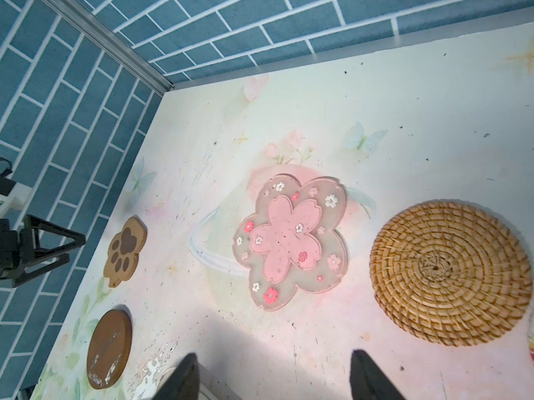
> If paper is unrolled rightward across the image from beyond both, which of the brown disc at [108, 353] or the pale woven round at [449, 264] vanishes under it second?
The pale woven round.
> Moving leftward in the image from the brown disc at [108, 353], is the gripper heading away from or toward the pale woven round at [449, 264]?
Away from.
> If a depth image from this camera shows near things brighter, would the pale woven round at [449, 264] appear brighter than the brown disc at [108, 353]?
Yes.
